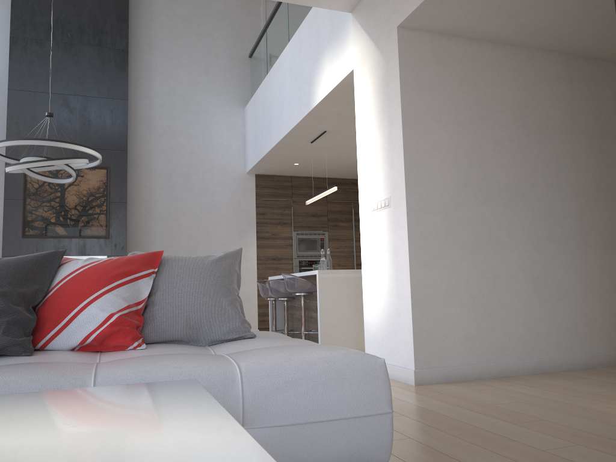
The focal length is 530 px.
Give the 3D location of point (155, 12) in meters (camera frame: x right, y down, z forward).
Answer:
(-2.32, -3.33, 8.13)

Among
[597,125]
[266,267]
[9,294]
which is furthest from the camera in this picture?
[266,267]

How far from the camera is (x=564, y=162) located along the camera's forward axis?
419 centimetres

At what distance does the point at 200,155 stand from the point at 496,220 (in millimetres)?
5270

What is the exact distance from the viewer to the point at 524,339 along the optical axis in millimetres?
3863

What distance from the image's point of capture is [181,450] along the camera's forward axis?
2.09ft

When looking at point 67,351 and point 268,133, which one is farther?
point 268,133

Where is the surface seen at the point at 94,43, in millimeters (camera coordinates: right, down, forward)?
(-2982, -2629, 7460)

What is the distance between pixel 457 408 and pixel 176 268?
164 centimetres

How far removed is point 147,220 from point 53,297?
5.83 meters

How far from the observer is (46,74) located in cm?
720

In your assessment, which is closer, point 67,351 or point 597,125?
point 67,351

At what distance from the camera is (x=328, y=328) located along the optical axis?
5.24 m

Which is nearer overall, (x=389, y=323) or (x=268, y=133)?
(x=389, y=323)

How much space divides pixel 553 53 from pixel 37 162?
15.2 feet

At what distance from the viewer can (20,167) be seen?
16.4ft

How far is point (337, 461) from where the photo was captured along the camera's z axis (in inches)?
65.4

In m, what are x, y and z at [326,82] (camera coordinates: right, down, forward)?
(0.18, -1.42, 5.09)

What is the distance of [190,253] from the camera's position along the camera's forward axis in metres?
7.87

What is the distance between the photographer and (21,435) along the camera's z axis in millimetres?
731

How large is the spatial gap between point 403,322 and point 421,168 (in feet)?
3.55

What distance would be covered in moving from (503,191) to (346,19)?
204 centimetres

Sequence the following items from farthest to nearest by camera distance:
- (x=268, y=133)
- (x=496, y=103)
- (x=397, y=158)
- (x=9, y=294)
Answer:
(x=268, y=133)
(x=496, y=103)
(x=397, y=158)
(x=9, y=294)
